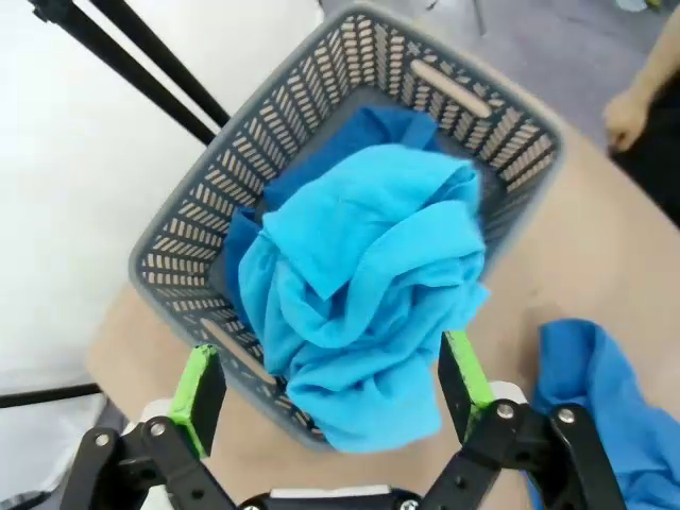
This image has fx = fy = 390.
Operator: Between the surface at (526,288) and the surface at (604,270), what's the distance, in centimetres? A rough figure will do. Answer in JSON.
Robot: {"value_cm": 10}
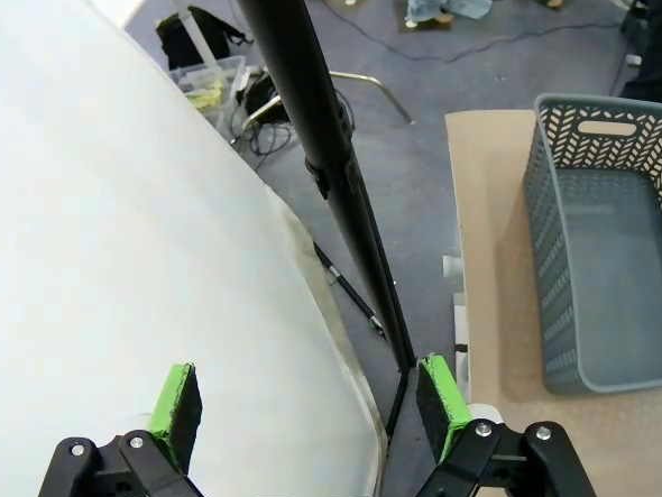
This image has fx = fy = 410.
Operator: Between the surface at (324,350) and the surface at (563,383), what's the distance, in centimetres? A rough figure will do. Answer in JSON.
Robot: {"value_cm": 83}
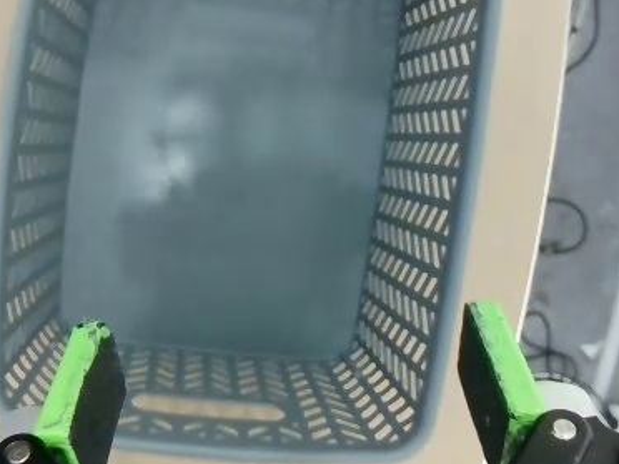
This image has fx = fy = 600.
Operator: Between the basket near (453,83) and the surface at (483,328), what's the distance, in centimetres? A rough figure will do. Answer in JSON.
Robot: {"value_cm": 24}
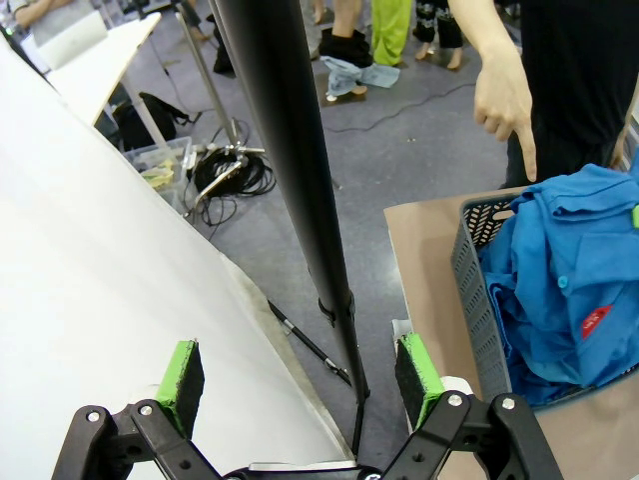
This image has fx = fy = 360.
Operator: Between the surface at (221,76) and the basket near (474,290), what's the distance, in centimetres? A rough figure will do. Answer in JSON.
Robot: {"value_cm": 253}
